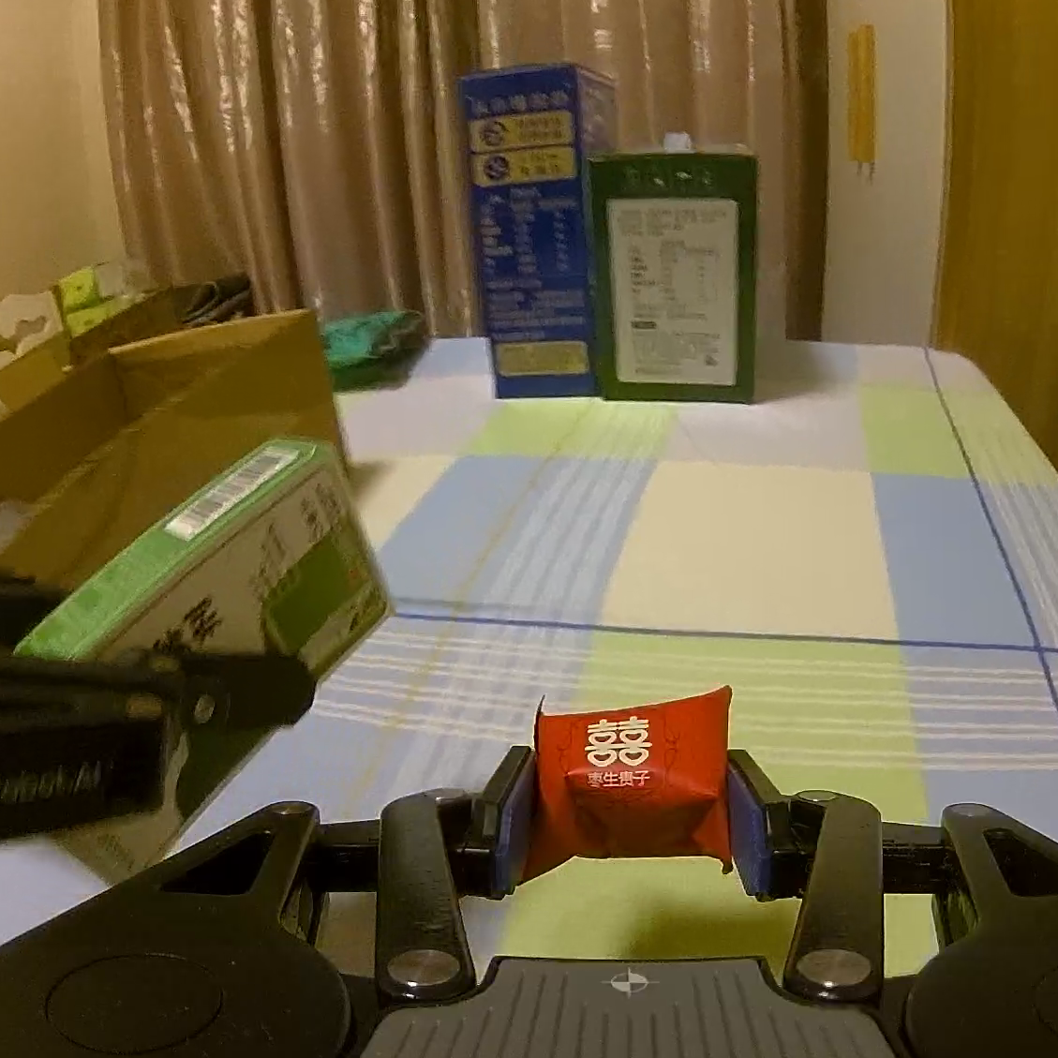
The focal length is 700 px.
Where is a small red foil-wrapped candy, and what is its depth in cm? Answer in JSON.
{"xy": [631, 775], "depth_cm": 13.2}
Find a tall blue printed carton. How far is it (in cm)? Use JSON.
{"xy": [528, 230], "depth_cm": 48.8}
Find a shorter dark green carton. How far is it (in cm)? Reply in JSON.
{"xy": [678, 277], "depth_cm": 49.1}
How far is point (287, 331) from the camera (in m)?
0.379
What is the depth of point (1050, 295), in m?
0.592
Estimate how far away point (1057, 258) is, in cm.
56.6
